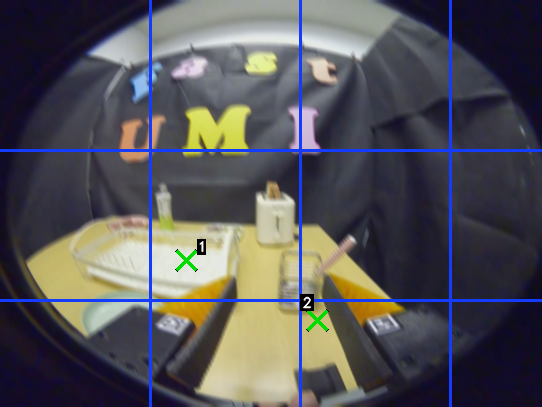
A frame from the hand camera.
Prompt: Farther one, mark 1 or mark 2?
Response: mark 1

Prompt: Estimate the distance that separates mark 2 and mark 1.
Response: 35.1 cm

